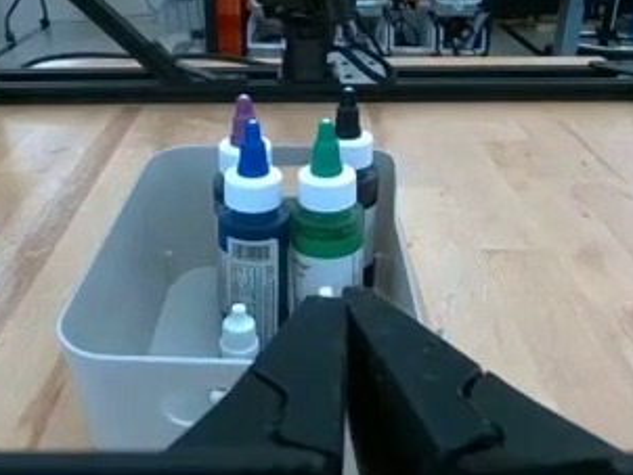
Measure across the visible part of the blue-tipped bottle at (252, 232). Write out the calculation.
Real size ≈ 3.3 cm
Edges: (219, 232), (288, 232)
Size in the image = 288 - 219 = 69 px
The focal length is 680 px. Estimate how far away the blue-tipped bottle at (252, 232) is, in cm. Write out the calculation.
Distance = focal length × real size / size in the image = 680 × 3.3 / 69 = 32.5 cm
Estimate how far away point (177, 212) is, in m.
0.399
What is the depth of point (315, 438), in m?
0.060
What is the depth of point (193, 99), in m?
0.725
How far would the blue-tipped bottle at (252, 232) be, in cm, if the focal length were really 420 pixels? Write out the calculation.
Distance = focal length × real size / size in the image = 420 × 3.3 / 69 = 20.1 cm
